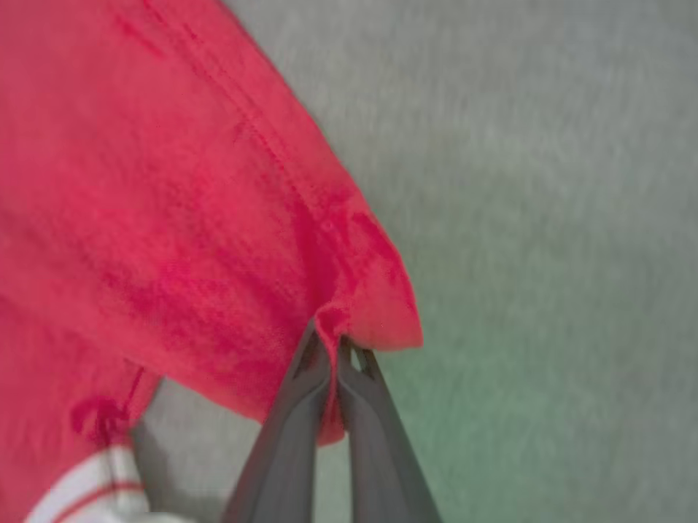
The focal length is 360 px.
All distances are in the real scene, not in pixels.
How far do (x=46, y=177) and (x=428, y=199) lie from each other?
14.3cm

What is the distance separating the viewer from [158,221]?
125 millimetres

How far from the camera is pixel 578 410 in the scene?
0.434 ft

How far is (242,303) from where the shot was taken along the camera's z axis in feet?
0.400

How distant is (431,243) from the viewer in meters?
0.132

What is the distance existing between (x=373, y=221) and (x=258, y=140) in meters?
0.049

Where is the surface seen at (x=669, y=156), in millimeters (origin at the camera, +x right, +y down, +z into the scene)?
(116, -38, 132)

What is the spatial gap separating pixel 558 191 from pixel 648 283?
0.151 ft

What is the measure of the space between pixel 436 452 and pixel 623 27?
6.80 inches

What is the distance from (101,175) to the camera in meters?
0.126

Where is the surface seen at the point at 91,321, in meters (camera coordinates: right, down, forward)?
(-0.095, 0.022, 0.125)

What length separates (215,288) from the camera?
0.123 meters

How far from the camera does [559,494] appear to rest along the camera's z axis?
0.134 meters

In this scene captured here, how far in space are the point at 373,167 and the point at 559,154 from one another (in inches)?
2.62

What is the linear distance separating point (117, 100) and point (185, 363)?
0.100 m

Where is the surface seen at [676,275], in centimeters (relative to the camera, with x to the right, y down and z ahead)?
(11.7, 0.5, 13.1)

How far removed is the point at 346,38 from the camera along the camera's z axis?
132 millimetres

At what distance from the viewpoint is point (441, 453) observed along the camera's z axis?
13.6 centimetres
